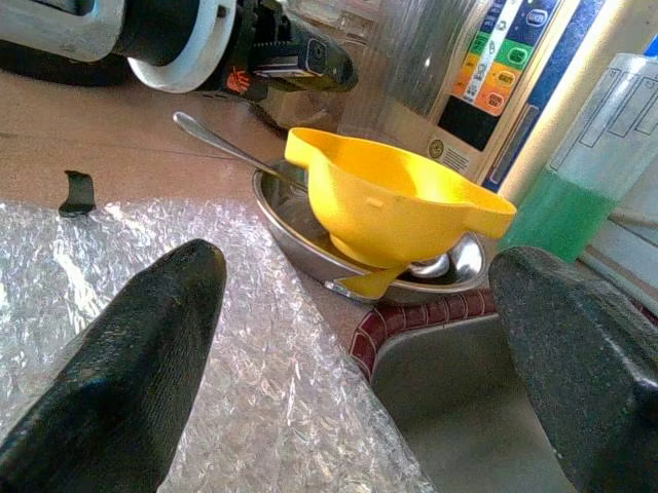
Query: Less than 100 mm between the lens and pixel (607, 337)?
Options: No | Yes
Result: Yes
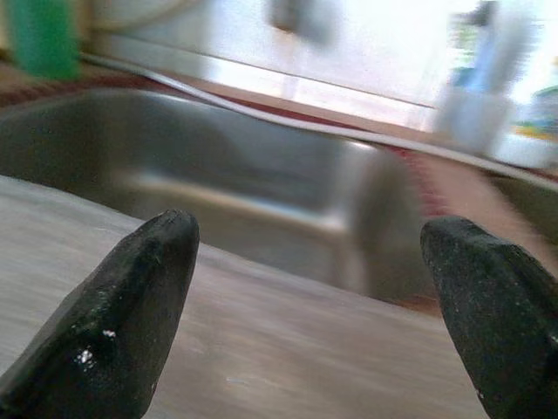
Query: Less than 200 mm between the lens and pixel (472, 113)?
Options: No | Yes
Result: No
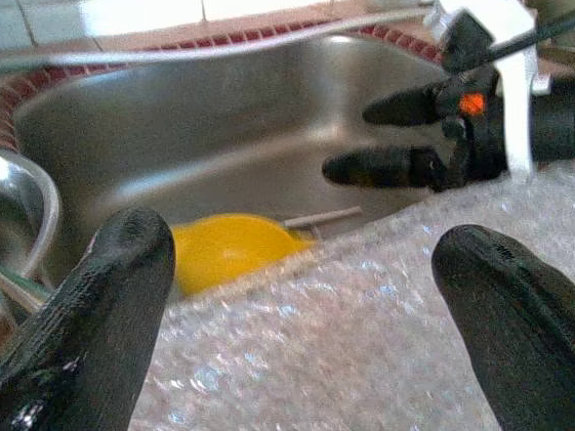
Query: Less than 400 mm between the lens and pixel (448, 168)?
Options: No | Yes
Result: Yes
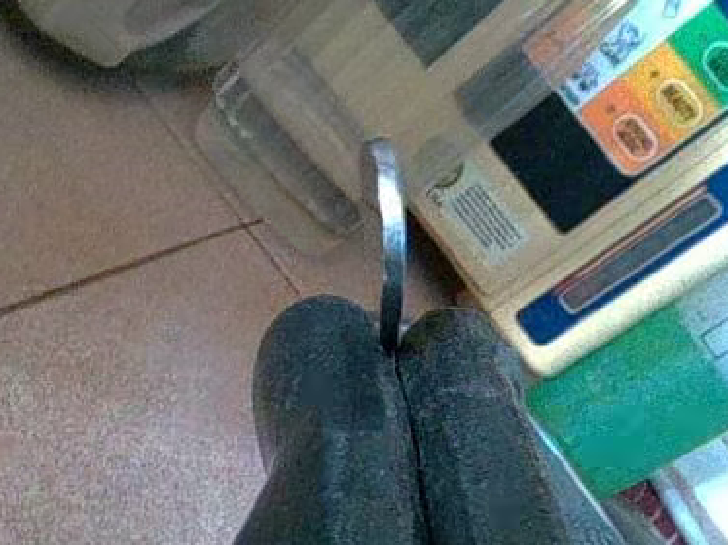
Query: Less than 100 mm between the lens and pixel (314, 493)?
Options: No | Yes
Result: Yes
